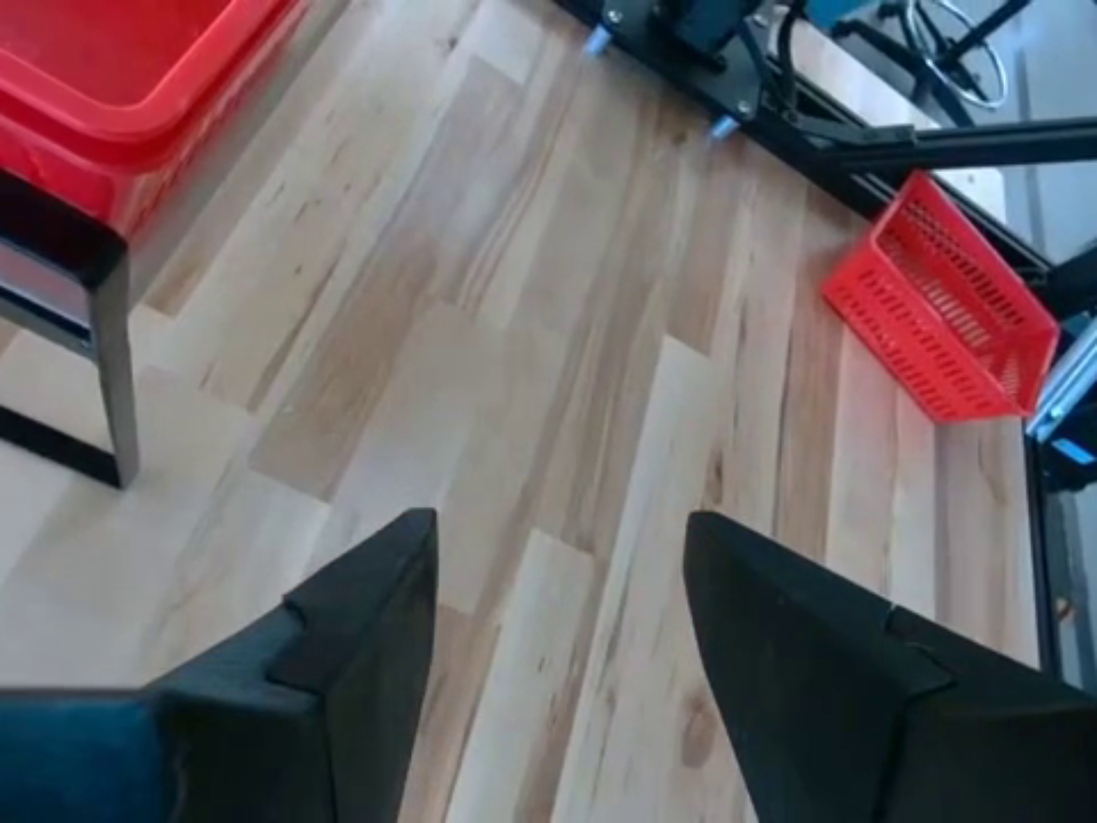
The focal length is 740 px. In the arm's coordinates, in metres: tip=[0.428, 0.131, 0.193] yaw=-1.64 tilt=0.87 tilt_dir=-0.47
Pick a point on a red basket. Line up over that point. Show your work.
Red basket: pixel (897, 282)
Going straight down, the gripper lands at: (311, 680)
Offset right in the image ≈ 0.331 m
Offset up in the image ≈ 0.244 m
Image right, in the arm's axes = (cos(yaw), sin(yaw)) = (cos(-1.64), sin(-1.64)) = (-0.069, -0.998)
Image up, in the arm's axes = (-sin(yaw), cos(yaw)) = (0.998, -0.069)
Move = offset right × image right + offset up × image up = 0.331 × (-0.069, -0.998) + 0.244 × (0.998, -0.069) = (0.221, -0.347) m
New position = tip + move = (0.428, 0.131) + (0.221, -0.347) = (0.649, -0.216) m
Length of the move = √(0.221² + (-0.347)²) = 0.411 m
Lined up to begin with (within 0.02 m)? 0.411 ≥ 0.02, so no
